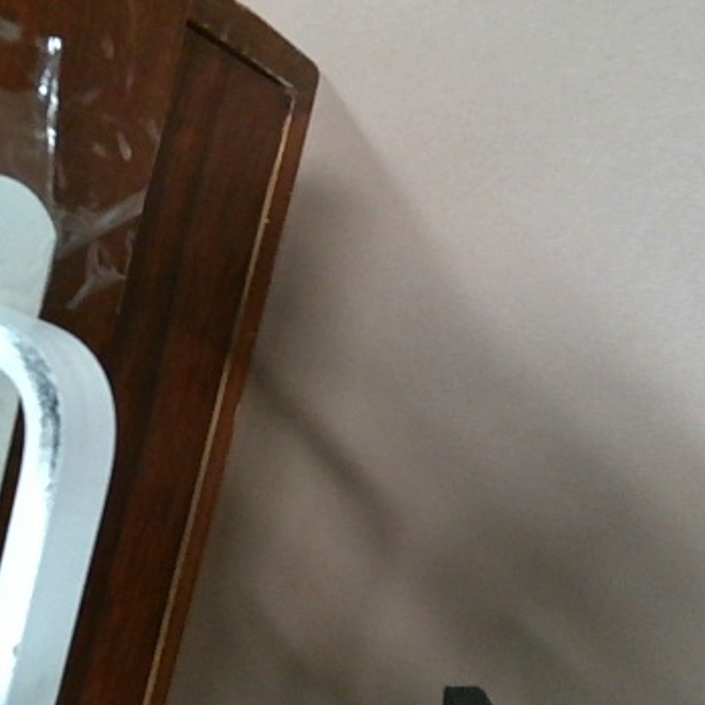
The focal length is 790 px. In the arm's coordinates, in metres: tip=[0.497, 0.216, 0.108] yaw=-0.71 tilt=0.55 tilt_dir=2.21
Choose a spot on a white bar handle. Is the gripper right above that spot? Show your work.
White bar handle: pixel (15, 578)
Going straight down, the gripper lands at: (405, 543)
Offset right in the image ≈ -0.008 m
Offset up in the image ≈ 0.026 m (measured in the arm's xy plane; from this camera angle, the point appears below the landing spot)
Image right, in the arm's axes = (cos(yaw), sin(yaw)) = (cos(-0.71), sin(-0.71)) = (0.758, -0.652)
Image up, in the arm's axes = (-sin(yaw), cos(yaw)) = (0.652, 0.758)
Move = offset right * image right + offset up * image up = -0.008 * (0.758, -0.652) + 0.026 * (0.652, 0.758) = (0.011, 0.025) m
New position = tip + move = (0.497, 0.216) + (0.011, 0.025) = (0.508, 0.241) m
Length of the move = sqrt(0.011^2 + 0.025^2) = 0.027 m
Lined up (within 0.02 m)? 0.027 >= 0.02, so no
